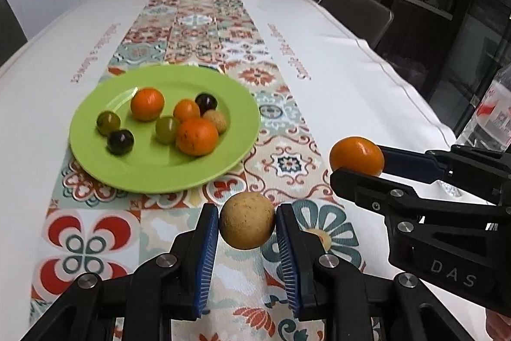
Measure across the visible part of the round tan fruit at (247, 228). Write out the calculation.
Real size ≈ 2.7 cm
Edge pixels: (247, 191), (247, 250)
Size in pixels = 250 − 191 = 59 px
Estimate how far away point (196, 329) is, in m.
0.151
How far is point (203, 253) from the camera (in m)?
0.083
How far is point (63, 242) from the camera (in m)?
0.178
